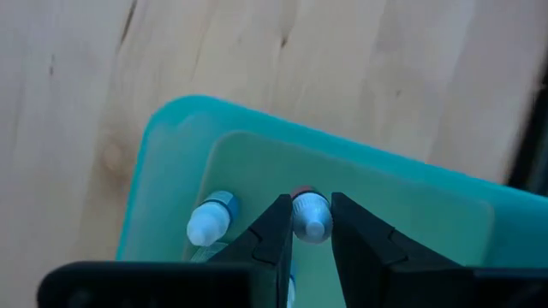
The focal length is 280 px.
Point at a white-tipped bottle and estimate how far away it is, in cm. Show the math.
Position in the image: (214, 215)
Endpoints: (199, 206), (225, 232)
Size in the image = sqrt((225 - 199)**2 + (232 - 206)**2) = 37 px
True size ~ 1.7 cm
Distance = focal length * true size / size in the image = 280 * 1.7 / 37 = 12.9 cm
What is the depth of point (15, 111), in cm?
15.7
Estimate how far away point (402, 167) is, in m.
0.157
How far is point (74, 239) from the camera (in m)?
0.160
